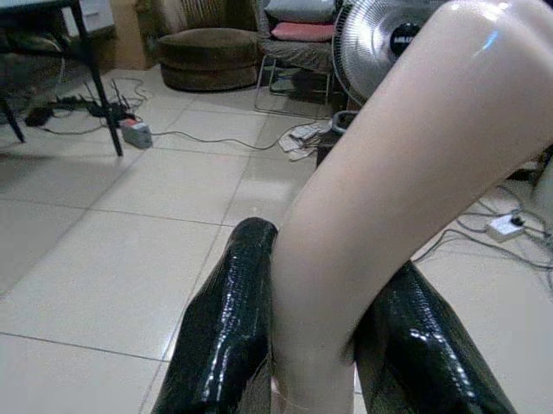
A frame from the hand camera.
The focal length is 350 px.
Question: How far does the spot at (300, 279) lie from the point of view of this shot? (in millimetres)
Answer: 67

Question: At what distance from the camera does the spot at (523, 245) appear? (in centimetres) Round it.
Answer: 114

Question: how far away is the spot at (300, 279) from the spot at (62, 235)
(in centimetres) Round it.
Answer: 130

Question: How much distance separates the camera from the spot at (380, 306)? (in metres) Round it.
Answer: 0.06

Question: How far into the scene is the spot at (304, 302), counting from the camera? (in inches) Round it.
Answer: 3

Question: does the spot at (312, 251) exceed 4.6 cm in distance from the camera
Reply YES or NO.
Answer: YES

